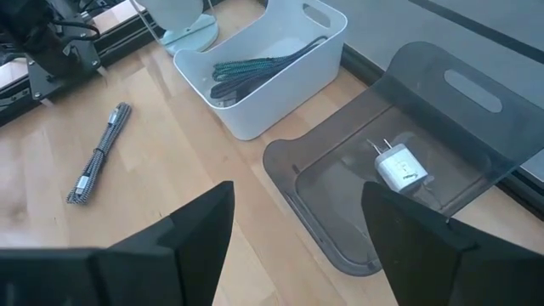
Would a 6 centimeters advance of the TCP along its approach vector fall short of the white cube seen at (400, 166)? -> yep
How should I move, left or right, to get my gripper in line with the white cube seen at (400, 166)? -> From the hand's current position, the white cube seen at (400, 166) is to the right.
